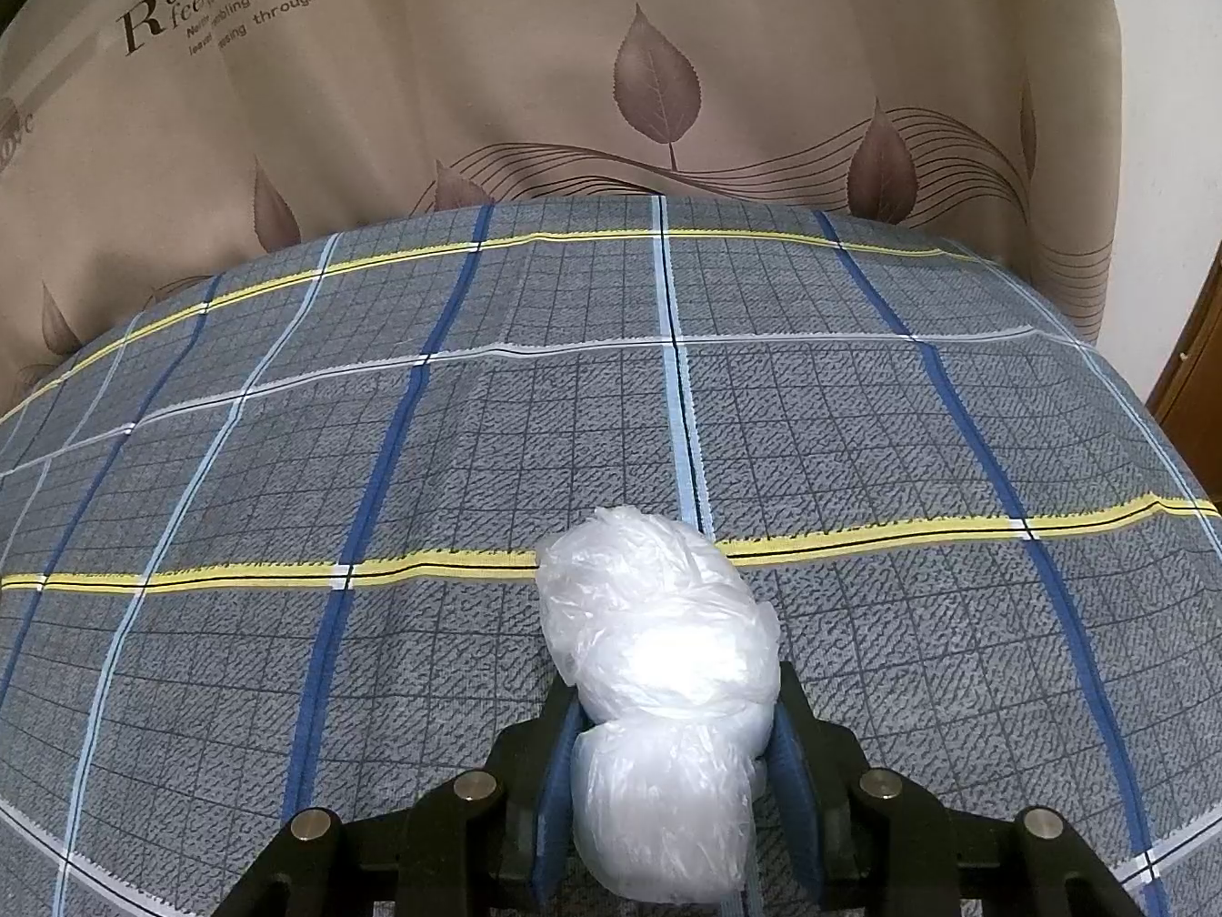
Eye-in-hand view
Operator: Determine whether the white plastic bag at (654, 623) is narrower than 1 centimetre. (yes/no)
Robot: no
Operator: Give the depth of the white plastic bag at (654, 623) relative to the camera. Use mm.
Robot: The depth is 98 millimetres.
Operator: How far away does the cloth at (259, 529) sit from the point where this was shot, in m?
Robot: Depth: 0.156 metres.
